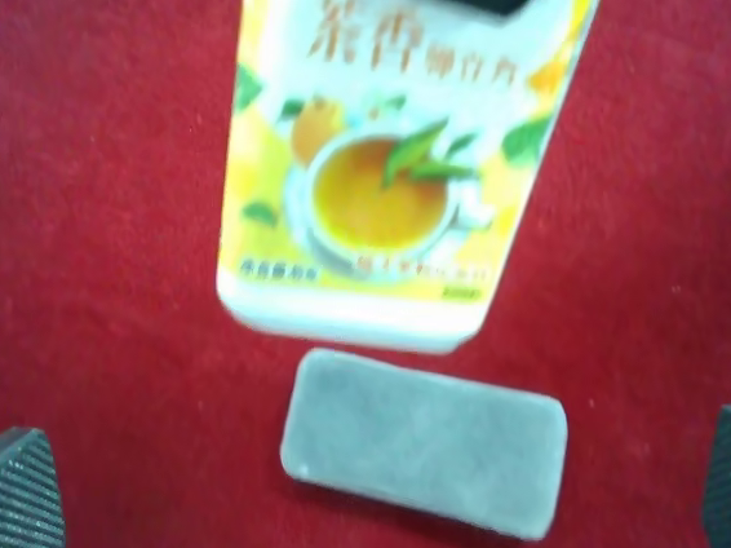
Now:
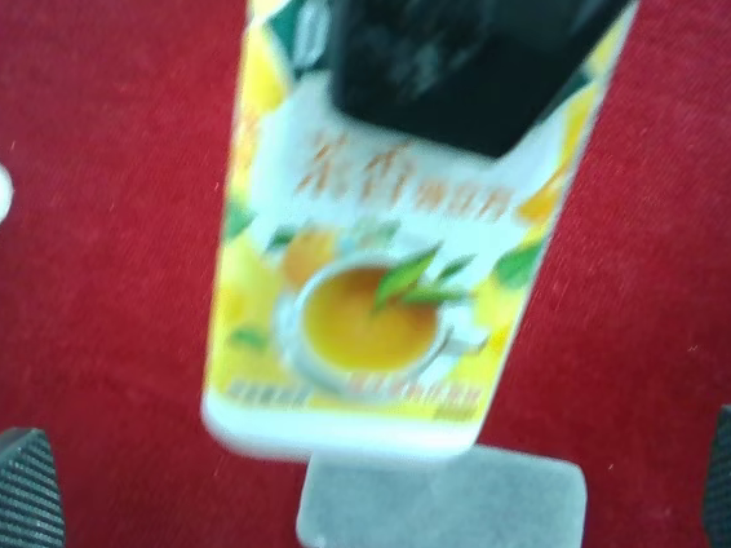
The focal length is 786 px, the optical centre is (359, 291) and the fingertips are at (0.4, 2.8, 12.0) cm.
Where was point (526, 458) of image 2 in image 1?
[508, 392]
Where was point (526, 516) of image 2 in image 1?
[507, 448]
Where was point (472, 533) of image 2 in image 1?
[453, 463]
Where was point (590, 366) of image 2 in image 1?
[574, 306]
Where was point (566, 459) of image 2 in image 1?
[548, 394]
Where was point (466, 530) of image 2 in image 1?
[448, 461]
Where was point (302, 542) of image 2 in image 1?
[287, 469]
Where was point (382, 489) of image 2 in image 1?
[367, 417]
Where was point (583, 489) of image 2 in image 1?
[563, 423]
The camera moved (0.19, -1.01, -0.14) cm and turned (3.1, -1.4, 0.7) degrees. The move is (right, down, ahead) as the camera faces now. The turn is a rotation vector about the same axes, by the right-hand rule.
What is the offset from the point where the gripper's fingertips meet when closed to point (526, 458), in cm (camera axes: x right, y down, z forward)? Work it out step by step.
In image 1: (508, 392)
Lens distortion: small
Without the rotation = (508, 392) rotated by (-3.1, 1.4, -0.7) degrees = (531, 434)
Shift in y = 434 − 458 = -24 px
Pixels from centre = 434 − 291 = 143 px
Depth = (focal length × move down − pixels from centre × move ahead) / shift = (786 × (-1.01) − 143 × (-0.14)) / (-24) = (-793.86 − (-20.02)) / (-24) = -773.84 / (-24) = 32.2 cm
Right of the camera = (x − centre x) × depth / focal length = (526 − 359) × 32.2 / 786 = 6.8 cm
Down from the camera = (y − centre y) × depth / focal length = (458 − 291) × 32.2 / 786 = 6.8 cm
From the fingertips = (right, down, depth) − fingertips = (6.8, 6.8, 32.2) − (0.4, 2.8, 12.0) = (6.4, 4.0, 20.2) cm
Between the fingers? no
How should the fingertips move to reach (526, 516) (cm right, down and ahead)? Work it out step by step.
In image 1: (507, 448)
Lens distortion: small
Without the rotation = (507, 448) rotated by (-3.1, 1.4, -0.7) degrees = (531, 492)
Shift in y = 492 − 516 = -24 px
Pixels from centre = 492 − 291 = 201 px
Depth = (focal length × move down − pixels from centre × move ahead) / shift = (786 × (-1.01) − 201 × (-0.14)) / (-24) = (-793.86 − (-28.14)) / (-24) = -765.72 / (-24) = 31.9 cm
Right of the camera = (x − centre x) × depth / focal length = (526 − 359) × 31.9 / 786 = 6.8 cm
Down from the camera = (y − centre y) × depth / focal length = (516 − 291) × 31.9 / 786 = 9.1 cm
From the fingertips = (right, down, depth) − fingertips = (6.8, 9.1, 31.9) − (0.4, 2.8, 12.0) = (6.4, 6.3, 19.9) cm
Between the fingers? no
